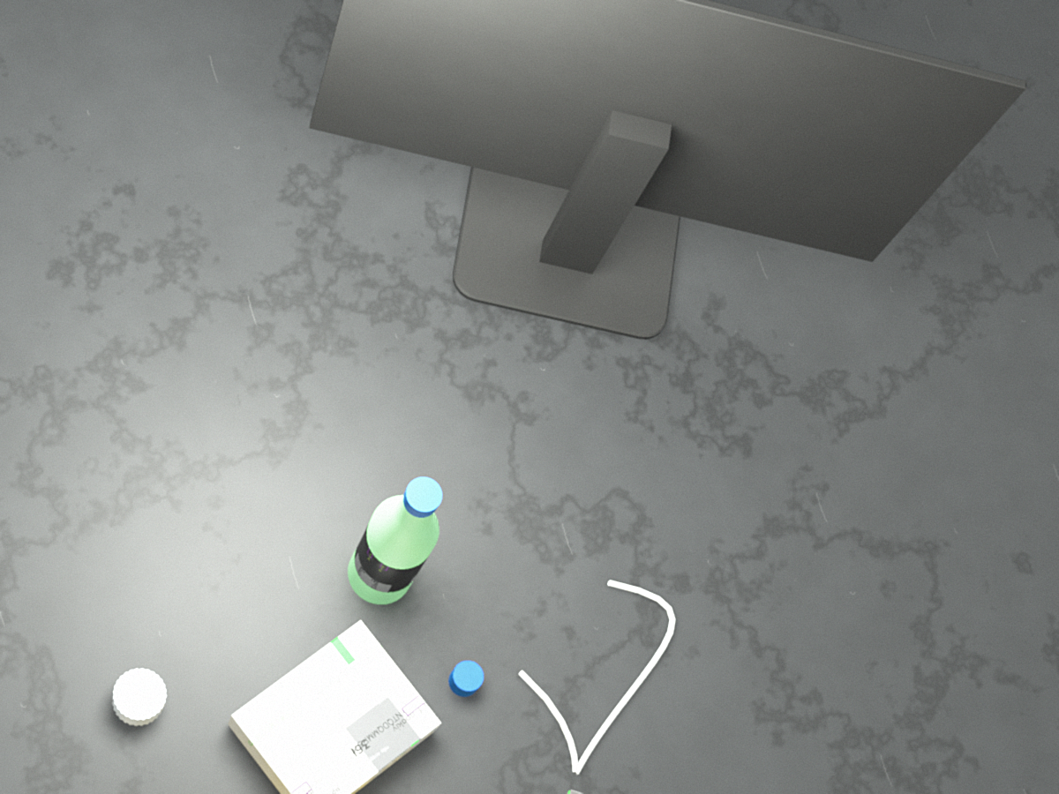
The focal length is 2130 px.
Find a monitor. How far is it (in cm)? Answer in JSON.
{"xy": [647, 136], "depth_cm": 187.8}
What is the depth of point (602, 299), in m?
2.116
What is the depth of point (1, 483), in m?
1.923
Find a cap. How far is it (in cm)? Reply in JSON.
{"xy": [138, 697], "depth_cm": 185.6}
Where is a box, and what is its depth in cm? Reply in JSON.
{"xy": [334, 719], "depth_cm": 187.6}
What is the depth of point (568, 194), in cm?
202.1
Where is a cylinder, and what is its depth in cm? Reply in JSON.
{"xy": [466, 678], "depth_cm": 193.0}
